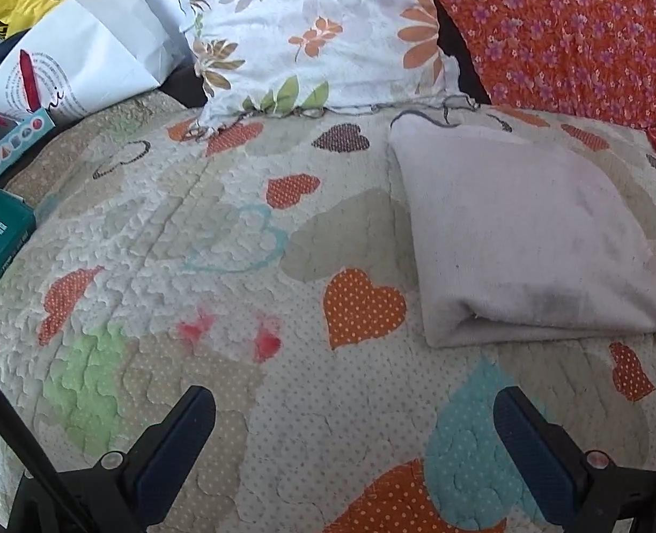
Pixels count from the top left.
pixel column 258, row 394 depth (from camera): 168 millimetres
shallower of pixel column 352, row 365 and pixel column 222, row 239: Pixel column 352, row 365
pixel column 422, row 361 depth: 175 millimetres
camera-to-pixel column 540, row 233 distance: 180 millimetres
